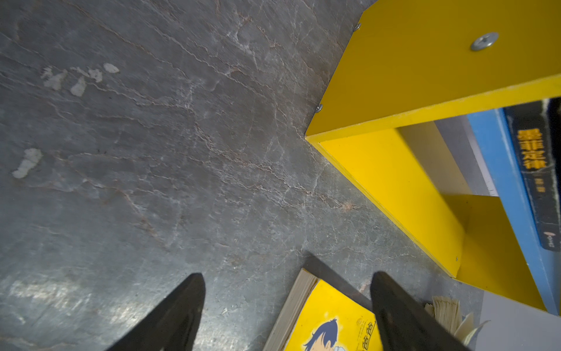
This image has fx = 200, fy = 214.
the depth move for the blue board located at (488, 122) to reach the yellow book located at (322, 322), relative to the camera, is farther
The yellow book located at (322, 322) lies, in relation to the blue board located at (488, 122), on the left side of it in the image.
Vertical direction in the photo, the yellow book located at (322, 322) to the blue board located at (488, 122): up.
